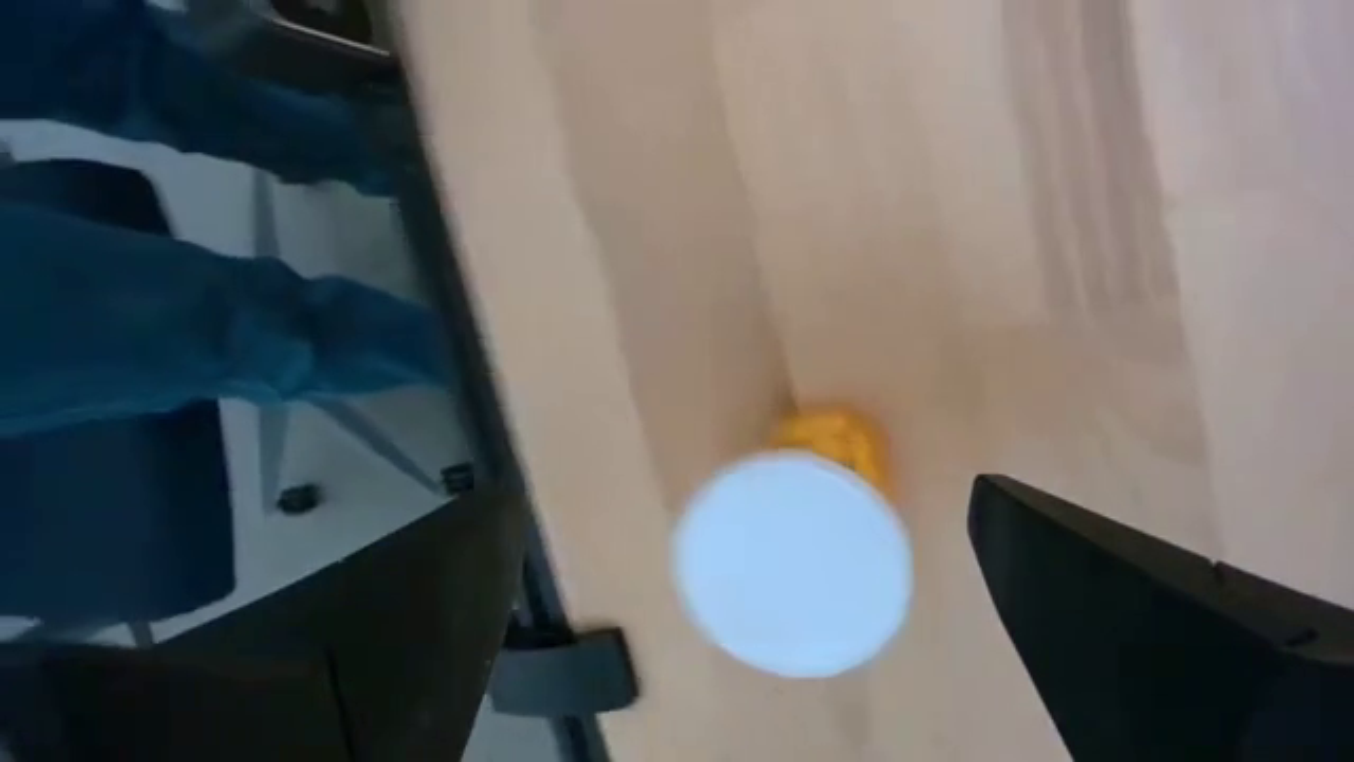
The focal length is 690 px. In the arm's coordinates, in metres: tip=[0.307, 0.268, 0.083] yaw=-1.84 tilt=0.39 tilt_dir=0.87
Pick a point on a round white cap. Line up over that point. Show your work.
Round white cap: pixel (794, 555)
Going straight down, the gripper lands at: (778, 458)
Error right in the image ≈ 0.004 m
Error up in the image ≈ -0.020 m
Image right, in the arm's axes = (cos(yaw), sin(yaw)) = (cos(-1.84), sin(-1.84)) = (-0.266, -0.964)
Image up, in the arm's axes = (-sin(yaw), cos(yaw)) = (0.964, -0.266)
Move = error right × image right + error up × image up = 0.004 × (-0.266, -0.964) + (-0.020) × (0.964, -0.266) = (-0.020, 0.001) m
Goal = tip + move = (0.307, 0.268) + (-0.020, 0.001) = (0.287, 0.269) m
Distance to move = √((-0.020)² + 0.001²) = 0.02002 m
Lined up before the move (within 0.02 m)? 0.02002 ≥ 0.02, so no
